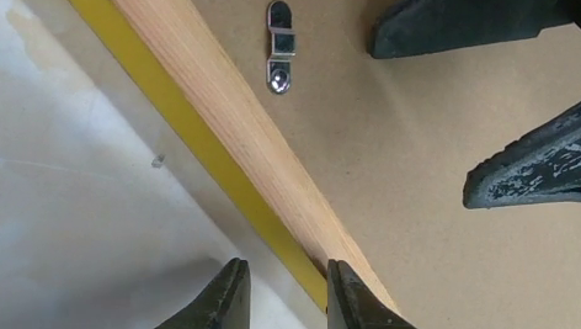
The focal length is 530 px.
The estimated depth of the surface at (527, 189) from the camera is twelve centimetres.
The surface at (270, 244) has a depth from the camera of sixteen centimetres.
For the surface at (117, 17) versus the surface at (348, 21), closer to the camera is the surface at (117, 17).
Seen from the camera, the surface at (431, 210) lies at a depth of twenty centimetres.
